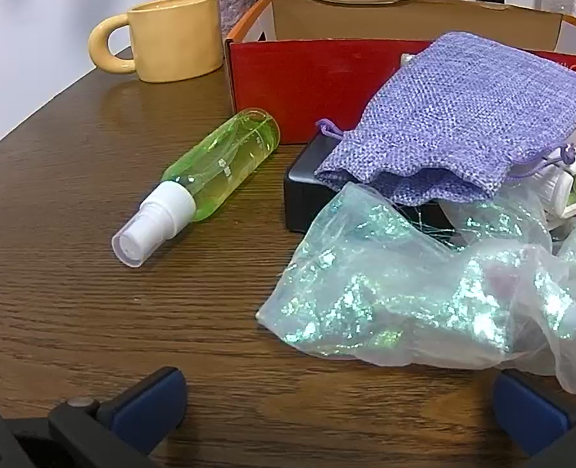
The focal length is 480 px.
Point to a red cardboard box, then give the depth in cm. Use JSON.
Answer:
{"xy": [322, 93], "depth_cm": 27.2}

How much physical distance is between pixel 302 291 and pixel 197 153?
0.358ft

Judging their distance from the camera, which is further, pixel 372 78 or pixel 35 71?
pixel 35 71

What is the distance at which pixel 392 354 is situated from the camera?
0.145 metres

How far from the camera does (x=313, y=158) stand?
22.4 cm

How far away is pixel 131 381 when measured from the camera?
16.2 centimetres

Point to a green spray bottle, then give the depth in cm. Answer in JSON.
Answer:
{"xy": [219, 164], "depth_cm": 23.5}

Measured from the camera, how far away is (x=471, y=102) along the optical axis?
0.192m

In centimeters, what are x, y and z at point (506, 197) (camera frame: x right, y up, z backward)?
(7.8, 1.4, -16.2)

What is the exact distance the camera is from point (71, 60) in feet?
2.251

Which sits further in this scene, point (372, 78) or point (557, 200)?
point (372, 78)

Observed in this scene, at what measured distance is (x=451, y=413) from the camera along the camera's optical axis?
0.467ft

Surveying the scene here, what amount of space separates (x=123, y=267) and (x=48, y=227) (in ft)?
0.238

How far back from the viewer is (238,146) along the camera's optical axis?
250mm

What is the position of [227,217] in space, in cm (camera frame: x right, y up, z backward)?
(-3.1, 0.8, -24.5)

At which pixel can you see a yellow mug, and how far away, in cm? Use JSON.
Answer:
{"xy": [174, 38], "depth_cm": 42.6}

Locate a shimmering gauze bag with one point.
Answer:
(477, 299)

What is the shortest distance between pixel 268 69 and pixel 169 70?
21.9cm

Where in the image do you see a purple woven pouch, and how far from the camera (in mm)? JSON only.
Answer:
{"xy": [464, 118], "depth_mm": 186}

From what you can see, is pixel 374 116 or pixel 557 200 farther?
pixel 374 116

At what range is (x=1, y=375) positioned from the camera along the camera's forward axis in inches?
6.50

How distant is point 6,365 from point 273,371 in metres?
0.112

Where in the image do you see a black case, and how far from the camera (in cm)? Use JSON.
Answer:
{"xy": [306, 196], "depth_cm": 21.3}
